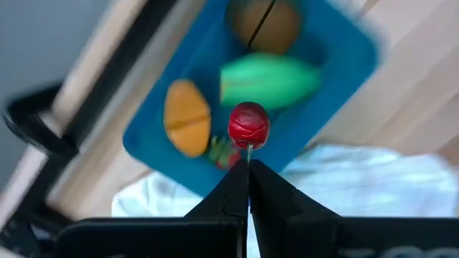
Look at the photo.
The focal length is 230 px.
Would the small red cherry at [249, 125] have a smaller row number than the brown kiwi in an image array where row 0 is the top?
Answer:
No
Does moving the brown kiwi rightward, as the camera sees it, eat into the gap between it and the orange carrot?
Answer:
No
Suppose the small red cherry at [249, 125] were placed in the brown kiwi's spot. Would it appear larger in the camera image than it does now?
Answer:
No
